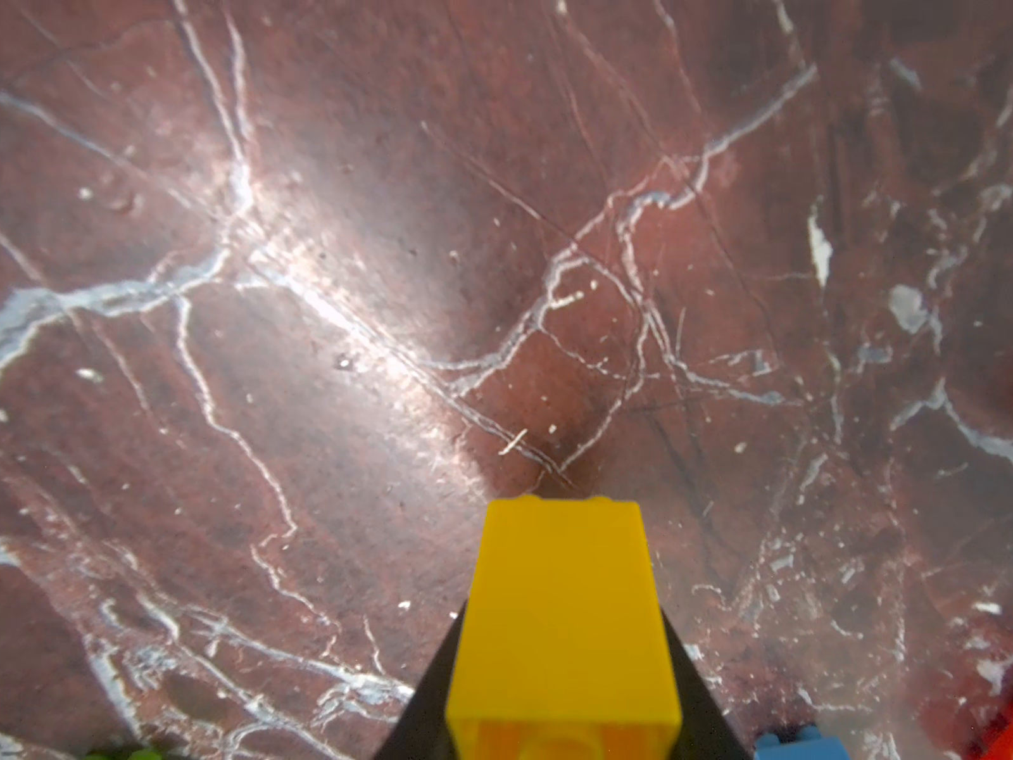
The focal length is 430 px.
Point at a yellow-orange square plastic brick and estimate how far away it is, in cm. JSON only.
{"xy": [561, 684], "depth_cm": 6.3}
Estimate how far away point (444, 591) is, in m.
0.123
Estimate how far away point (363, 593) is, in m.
0.122
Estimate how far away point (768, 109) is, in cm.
8.1
